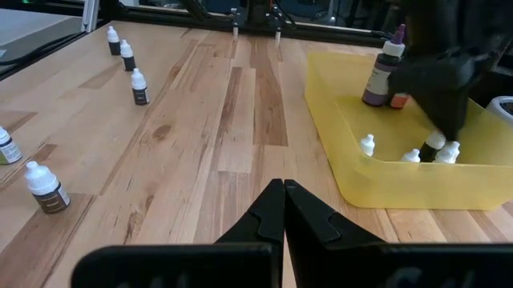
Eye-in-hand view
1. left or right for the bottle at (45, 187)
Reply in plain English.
left
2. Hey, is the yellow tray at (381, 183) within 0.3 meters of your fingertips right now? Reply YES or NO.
YES.
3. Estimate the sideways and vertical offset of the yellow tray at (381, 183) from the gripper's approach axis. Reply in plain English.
It's 0.101 meters to the right and 0.057 meters down.
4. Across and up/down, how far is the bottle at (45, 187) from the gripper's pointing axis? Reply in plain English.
The alignment correction needed for the bottle at (45, 187) in the end effector's frame is 0.179 meters to the left and 0.048 meters down.
